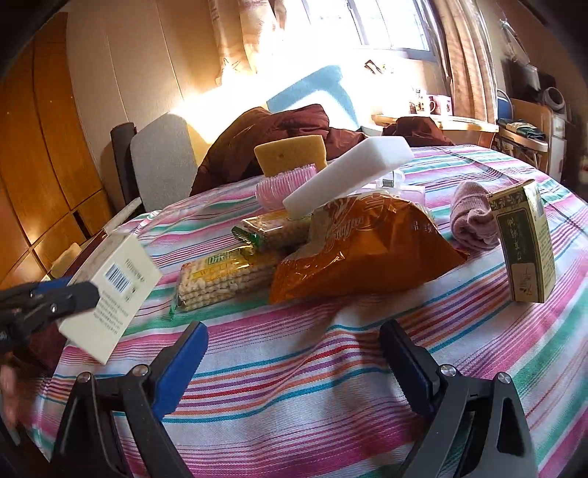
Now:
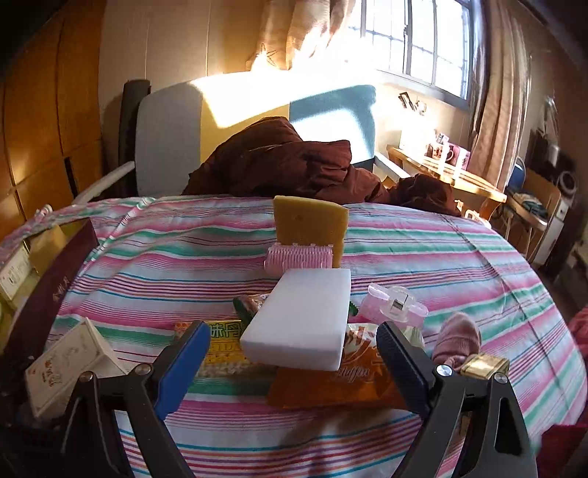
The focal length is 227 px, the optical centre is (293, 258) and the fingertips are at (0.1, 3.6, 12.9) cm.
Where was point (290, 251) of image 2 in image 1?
[276, 178]
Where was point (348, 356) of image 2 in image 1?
[338, 219]
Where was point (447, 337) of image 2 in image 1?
[457, 202]
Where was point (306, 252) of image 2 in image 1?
[290, 173]
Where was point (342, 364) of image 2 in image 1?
[335, 229]
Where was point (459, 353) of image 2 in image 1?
[474, 209]
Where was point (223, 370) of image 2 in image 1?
[225, 288]
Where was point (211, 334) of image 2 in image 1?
[213, 262]
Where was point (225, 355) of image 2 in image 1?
[225, 271]
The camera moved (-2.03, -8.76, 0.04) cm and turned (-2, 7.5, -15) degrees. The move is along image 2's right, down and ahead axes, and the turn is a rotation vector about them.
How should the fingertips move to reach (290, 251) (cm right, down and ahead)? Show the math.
Match in image 1: (276, 178)
Lens distortion: small
Without the rotation = (276, 178) rotated by (2, -7.5, 15) degrees = (269, 162)
Parallax in y = 162 - 251 = -89 px
Pixels from centre = 162 - 258 = -96 px
Depth = (focal length · move down - pixels from centre · move ahead) / parallax = (227 · (-8.76) - (-96) · 0.04) / (-89) = (-1988.52 - (-3.84)) / (-89) = -1984.68 / (-89) = 22.3 cm
Right of the camera = (x - centre x) · depth / focal length = (290 - 293) · 22.3 / 227 = -0.3 cm
Down from the camera = (y - centre y) · depth / focal length = (251 - 258) · 22.3 / 227 = -0.7 cm
Offset = (right, down, depth) - fingertips = (-0.3, -0.7, 22.3) - (0.1, 3.6, 12.9) = (-0.4, -4.3, 9.4) cm
Between the fingers? no
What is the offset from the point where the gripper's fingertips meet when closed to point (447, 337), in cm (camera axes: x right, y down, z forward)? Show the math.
Match in image 1: (457, 202)
Lens distortion: too large to triangulate
Depth ≈ 16.1 cm
Right of the camera ≈ 13.9 cm
Down from the camera ≈ 7.2 cm
Offset = (right, down, depth) - fingertips = (13.9, 7.2, 16.1) - (0.1, 3.6, 12.9) = (13.8, 3.6, 3.2) cm
Between the fingers? no
